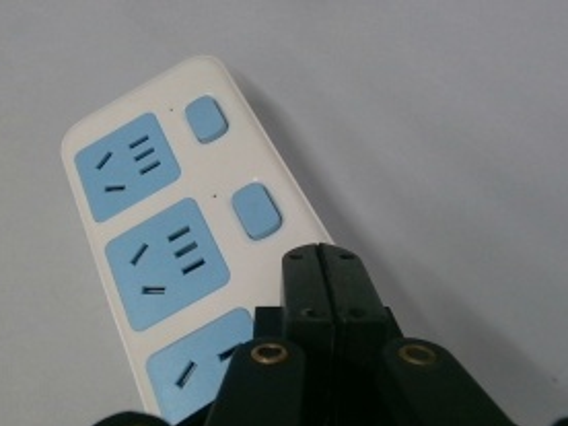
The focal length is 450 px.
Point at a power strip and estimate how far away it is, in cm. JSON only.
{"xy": [194, 206], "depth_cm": 14.4}
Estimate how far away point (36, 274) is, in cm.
18.6
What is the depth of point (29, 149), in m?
0.213
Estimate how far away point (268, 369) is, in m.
0.068
